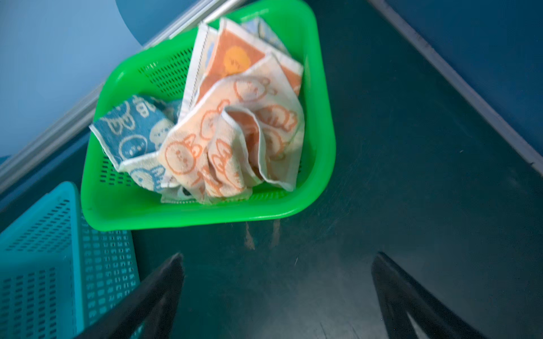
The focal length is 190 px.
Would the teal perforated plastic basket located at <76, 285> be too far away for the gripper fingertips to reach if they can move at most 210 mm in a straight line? Yes.
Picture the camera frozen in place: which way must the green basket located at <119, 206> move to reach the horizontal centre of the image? Right.
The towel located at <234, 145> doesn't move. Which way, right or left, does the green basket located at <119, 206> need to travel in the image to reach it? Right.
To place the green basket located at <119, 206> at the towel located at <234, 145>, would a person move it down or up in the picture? Up.
